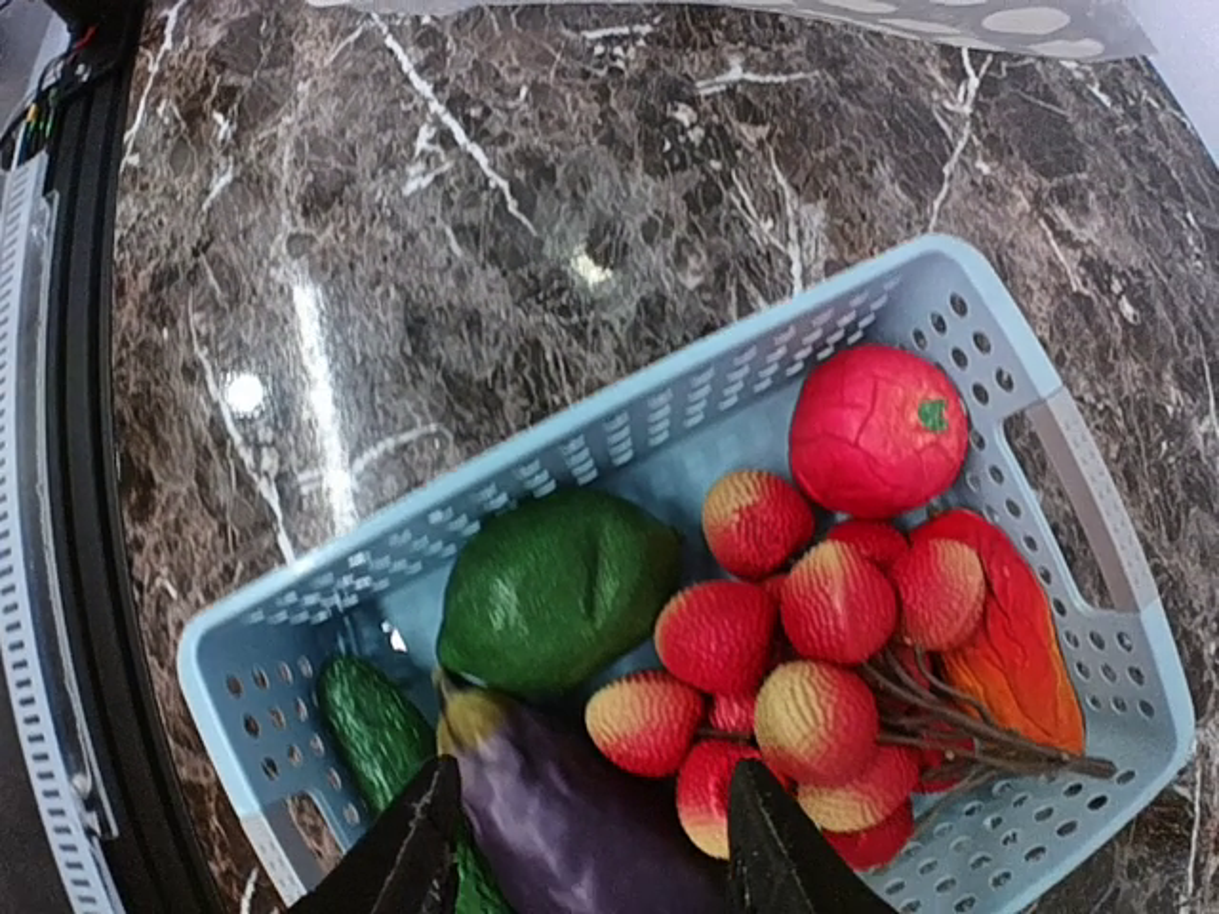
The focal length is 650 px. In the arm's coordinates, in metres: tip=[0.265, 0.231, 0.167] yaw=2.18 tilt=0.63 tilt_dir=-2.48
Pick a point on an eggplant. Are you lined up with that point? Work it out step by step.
Eggplant: at (578, 836)
Going straight down, the gripper lands at: (610, 681)
Error right in the image ≈ -0.009 m
Error up in the image ≈ -0.048 m
Image right, in the arm's axes = (cos(yaw), sin(yaw)) = (cos(2.18), sin(2.18)) = (-0.572, 0.820)
Image up, in the arm's axes = (-sin(yaw), cos(yaw)) = (-0.820, -0.572)
Move = error right × image right + error up × image up = -0.009 × (-0.572, 0.820) + (-0.048) × (-0.820, -0.572) = (0.045, 0.020) m
Target = tip + move = (0.265, 0.231) + (0.045, 0.020) = (0.310, 0.251) m
Distance to move = √(0.045² + 0.020²) = 0.049 m
Lined up (within 0.02 m)? 0.049 ≥ 0.02, so no
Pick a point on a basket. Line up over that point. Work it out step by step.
Basket: at (983, 836)
Going straight down, the gripper lands at: (610, 681)
Error right in the image ≈ 0.141 m
Error up in the image ≈ -0.071 m
Image right, in the arm's axes = (cos(yaw), sin(yaw)) = (cos(2.18), sin(2.18)) = (-0.572, 0.820)
Image up, in the arm's axes = (-sin(yaw), cos(yaw)) = (-0.820, -0.572)
Move = error right × image right + error up × image up = 0.141 × (-0.572, 0.820) + (-0.071) × (-0.820, -0.572) = (-0.022, 0.156) m
Target = tip + move = (0.265, 0.231) + (-0.022, 0.156) = (0.243, 0.387) m
Distance to move = √((-0.022)² + 0.156²) = 0.158 m
Lined up before moving (within 0.02 m)? 0.158 ≥ 0.02, so no
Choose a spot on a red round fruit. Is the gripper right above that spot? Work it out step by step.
Red round fruit: at (879, 423)
Going straight down, the gripper lands at: (610, 681)
Error right in the image ≈ 0.088 m
Error up in the image ≈ 0.080 m
Image right, in the arm's axes = (cos(yaw), sin(yaw)) = (cos(2.18), sin(2.18)) = (-0.572, 0.820)
Image up, in the arm's axes = (-sin(yaw), cos(yaw)) = (-0.820, -0.572)
Move = error right × image right + error up × image up = 0.088 × (-0.572, 0.820) + 0.080 × (-0.820, -0.572) = (-0.116, 0.026) m
Target = tip + move = (0.265, 0.231) + (-0.116, 0.026) = (0.149, 0.257) m
Distance to move = √((-0.116)² + 0.026²) = 0.119 m
Lined up (within 0.02 m)? 0.119 ≥ 0.02, so no
